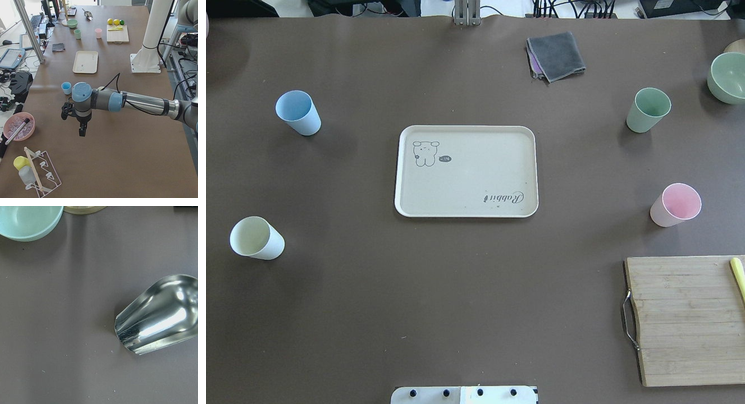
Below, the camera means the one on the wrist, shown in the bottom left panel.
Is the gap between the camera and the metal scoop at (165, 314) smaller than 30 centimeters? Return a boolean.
False
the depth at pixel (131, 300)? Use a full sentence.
The z-distance from the camera to pixel (131, 300) is 39.7 centimeters.
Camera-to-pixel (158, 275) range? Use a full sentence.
From the viewpoint of this photo, pixel (158, 275) is 40.2 centimeters away.
